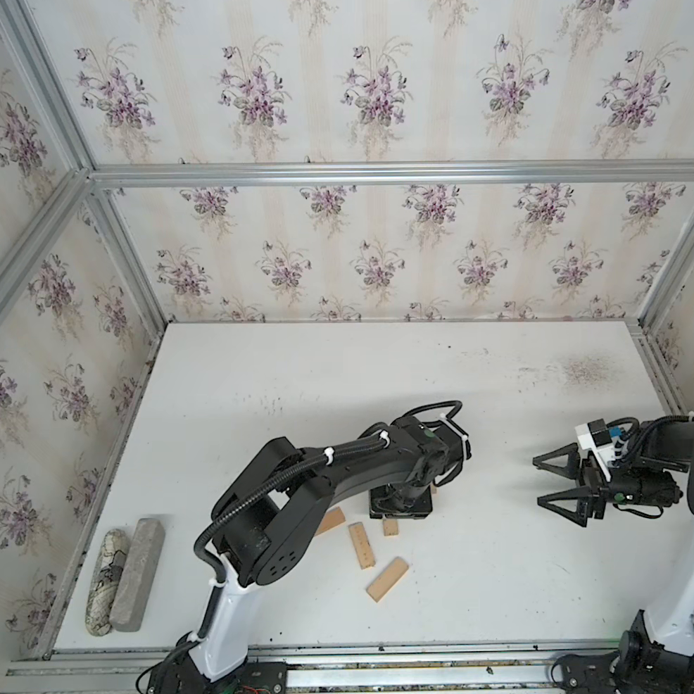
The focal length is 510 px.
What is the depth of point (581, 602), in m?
0.83
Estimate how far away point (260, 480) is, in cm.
53.4
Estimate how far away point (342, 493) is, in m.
0.55
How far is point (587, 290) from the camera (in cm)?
122.6
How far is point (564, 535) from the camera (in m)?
0.90
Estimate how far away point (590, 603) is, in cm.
83.1
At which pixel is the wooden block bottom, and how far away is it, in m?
(381, 585), 0.839 m
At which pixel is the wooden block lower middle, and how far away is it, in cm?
(364, 554), 86.5 cm
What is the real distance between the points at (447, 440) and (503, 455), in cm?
28.3
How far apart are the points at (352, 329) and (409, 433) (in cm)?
62.9
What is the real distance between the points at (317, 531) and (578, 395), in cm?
76.3
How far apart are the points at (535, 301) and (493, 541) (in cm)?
60.9
